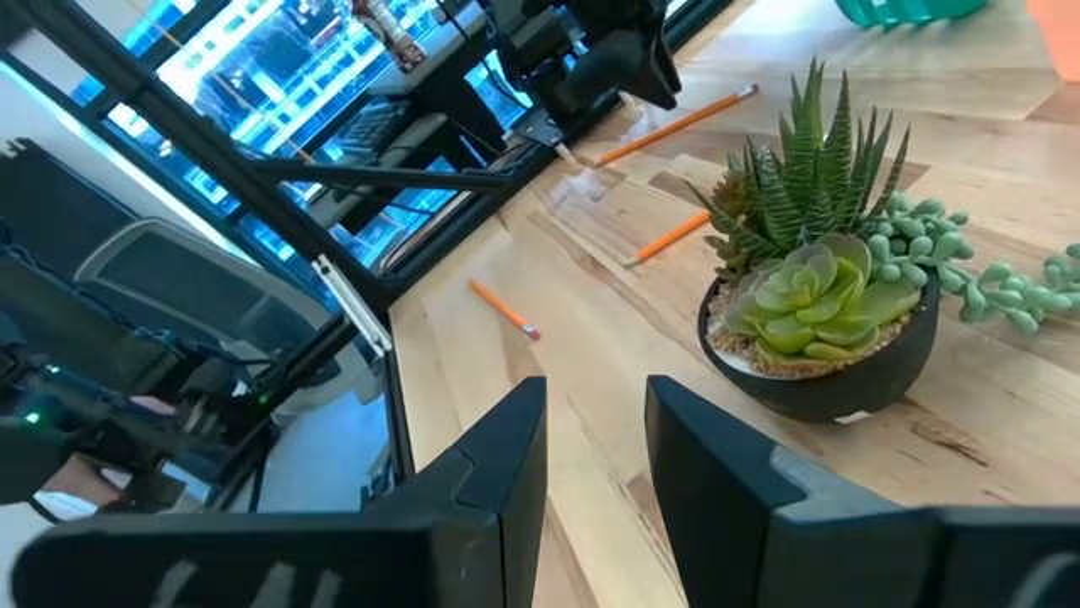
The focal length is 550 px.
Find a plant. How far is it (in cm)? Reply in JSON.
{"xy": [812, 309], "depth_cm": 21.6}
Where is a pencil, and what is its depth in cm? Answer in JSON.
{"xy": [481, 289], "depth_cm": 58.5}
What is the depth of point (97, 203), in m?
3.018
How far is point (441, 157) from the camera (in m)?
1.109
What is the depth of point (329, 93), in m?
3.391
